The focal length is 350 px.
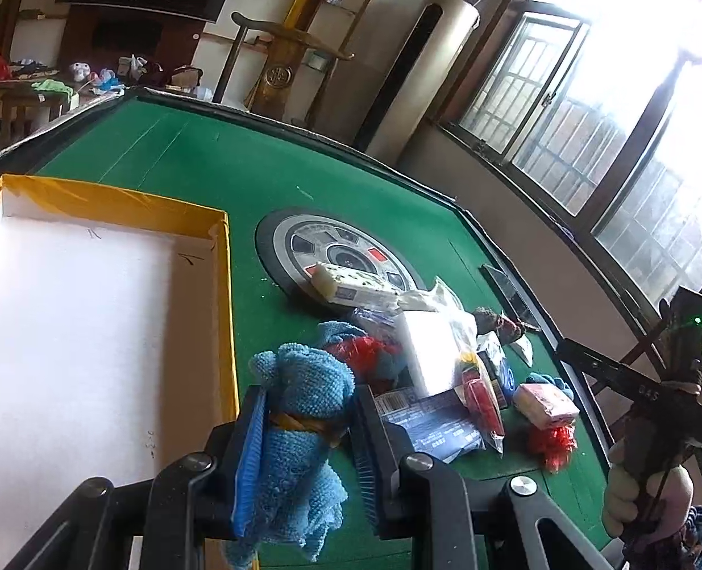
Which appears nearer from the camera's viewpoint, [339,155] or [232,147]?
[232,147]

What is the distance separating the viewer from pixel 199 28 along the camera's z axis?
165.4 centimetres

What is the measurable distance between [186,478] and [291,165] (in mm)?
560

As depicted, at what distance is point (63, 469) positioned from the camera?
0.115 metres

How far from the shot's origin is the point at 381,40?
1.861 meters

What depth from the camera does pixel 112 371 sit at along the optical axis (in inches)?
6.77

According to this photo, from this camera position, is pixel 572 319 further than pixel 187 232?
Yes

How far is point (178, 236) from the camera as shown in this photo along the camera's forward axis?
28.5 centimetres

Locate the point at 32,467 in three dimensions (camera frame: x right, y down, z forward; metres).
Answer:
(-0.158, 0.091, 0.103)

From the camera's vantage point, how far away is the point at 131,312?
0.687 feet

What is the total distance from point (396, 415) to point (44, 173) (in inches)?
16.69

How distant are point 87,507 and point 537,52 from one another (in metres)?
2.489

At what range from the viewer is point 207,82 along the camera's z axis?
1949 millimetres

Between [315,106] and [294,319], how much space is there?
112.7cm

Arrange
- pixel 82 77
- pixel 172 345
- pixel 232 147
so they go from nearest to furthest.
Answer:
pixel 172 345, pixel 232 147, pixel 82 77

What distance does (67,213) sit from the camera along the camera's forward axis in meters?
0.228

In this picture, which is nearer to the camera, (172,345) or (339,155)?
(172,345)

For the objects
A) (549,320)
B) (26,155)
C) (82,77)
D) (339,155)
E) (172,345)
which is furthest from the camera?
(82,77)

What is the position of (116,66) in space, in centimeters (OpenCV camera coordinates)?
(-149.5, -152.1, 162.3)

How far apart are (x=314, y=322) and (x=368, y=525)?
17.4 cm

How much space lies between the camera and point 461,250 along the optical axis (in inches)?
25.76

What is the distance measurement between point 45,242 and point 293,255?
24.3 centimetres

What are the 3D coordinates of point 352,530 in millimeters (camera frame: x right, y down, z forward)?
(5, 149, 177)
